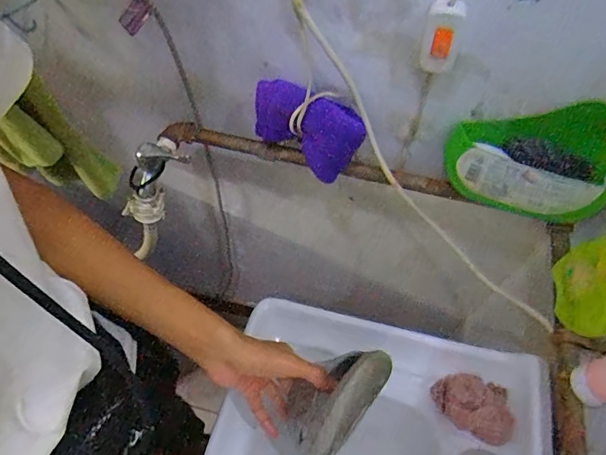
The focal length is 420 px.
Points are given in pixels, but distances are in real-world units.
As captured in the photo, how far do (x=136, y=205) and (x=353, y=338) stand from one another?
0.348 m

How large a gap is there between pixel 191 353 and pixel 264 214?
16.85 inches

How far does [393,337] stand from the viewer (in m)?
0.597

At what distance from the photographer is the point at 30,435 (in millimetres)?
284

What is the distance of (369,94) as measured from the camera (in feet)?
1.656

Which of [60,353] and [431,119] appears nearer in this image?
[60,353]

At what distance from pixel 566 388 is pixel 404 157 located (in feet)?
1.063

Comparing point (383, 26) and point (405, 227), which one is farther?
point (405, 227)

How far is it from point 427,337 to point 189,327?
33.5 cm

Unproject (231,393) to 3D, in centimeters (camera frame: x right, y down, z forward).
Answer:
(-9.2, 21.5, 55.9)

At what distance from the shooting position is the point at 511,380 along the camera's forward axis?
0.566 metres

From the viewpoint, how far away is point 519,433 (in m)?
0.545

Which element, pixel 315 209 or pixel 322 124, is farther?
pixel 315 209

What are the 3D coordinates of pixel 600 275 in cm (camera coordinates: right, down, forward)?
(30.3, 4.9, 42.1)

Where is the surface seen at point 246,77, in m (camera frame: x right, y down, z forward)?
(-0.069, -0.187, 0.525)

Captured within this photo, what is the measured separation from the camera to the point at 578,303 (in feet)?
1.431

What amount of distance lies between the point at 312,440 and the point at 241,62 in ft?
1.401

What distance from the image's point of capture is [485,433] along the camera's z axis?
535 millimetres

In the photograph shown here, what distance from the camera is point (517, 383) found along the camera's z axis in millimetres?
564

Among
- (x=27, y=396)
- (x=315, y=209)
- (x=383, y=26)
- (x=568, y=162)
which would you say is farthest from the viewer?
(x=315, y=209)

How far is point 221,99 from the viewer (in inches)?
22.68

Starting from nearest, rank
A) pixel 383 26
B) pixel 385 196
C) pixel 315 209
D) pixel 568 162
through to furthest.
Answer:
1. pixel 383 26
2. pixel 568 162
3. pixel 385 196
4. pixel 315 209

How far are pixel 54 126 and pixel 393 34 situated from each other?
40.8 cm
